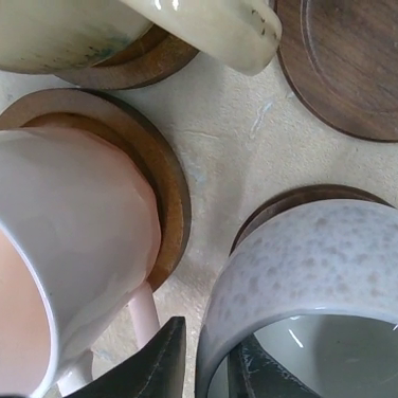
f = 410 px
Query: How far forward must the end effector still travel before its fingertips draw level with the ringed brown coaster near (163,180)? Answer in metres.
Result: 0.066m or so.
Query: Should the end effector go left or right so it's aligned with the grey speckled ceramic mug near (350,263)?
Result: Going by the photo, right.
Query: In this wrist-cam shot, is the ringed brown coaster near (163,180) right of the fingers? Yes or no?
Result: No.
